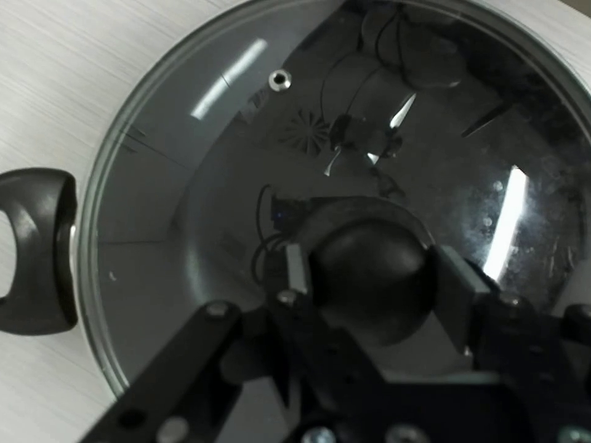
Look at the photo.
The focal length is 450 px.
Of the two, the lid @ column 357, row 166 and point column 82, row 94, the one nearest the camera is the lid @ column 357, row 166.
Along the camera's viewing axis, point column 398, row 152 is 21.3 centimetres out.
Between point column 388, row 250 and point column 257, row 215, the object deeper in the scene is point column 257, row 215.
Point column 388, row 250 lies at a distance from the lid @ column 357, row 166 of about 6.4 centimetres.
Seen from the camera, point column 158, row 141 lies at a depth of 21.2 centimetres.
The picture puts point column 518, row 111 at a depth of 20.8 centimetres.
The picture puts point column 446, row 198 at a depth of 21.3 centimetres.
